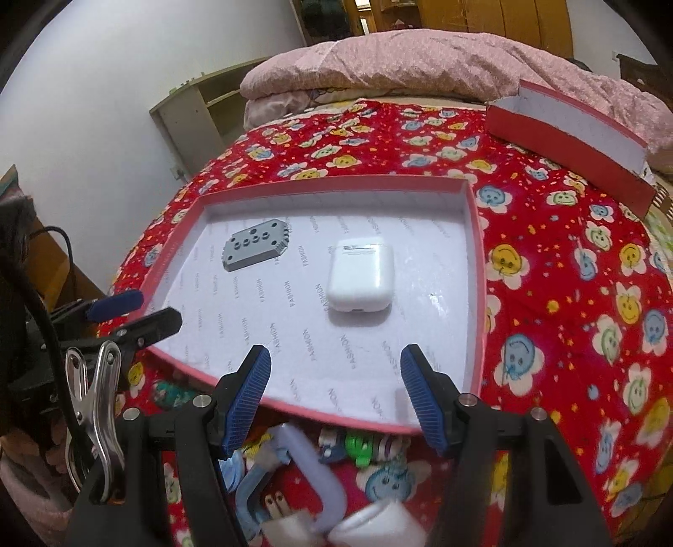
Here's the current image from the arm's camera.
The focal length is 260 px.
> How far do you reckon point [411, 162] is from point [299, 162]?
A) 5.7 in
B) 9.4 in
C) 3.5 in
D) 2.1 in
A
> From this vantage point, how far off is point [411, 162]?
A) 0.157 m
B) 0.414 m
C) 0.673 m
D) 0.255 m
D
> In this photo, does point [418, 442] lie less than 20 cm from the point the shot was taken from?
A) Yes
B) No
A
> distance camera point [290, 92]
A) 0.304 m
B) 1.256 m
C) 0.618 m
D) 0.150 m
C
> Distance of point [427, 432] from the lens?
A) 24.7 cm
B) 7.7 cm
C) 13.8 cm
B
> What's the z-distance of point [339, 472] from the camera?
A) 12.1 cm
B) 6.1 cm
A
